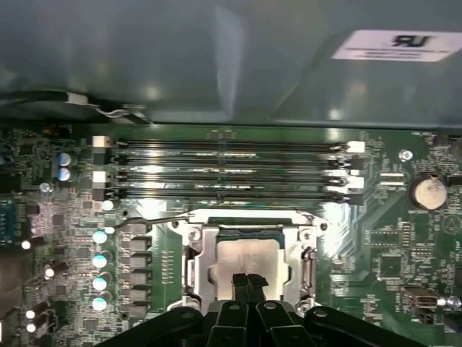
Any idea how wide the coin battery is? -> about 23 mm
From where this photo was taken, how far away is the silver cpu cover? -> about 176 mm
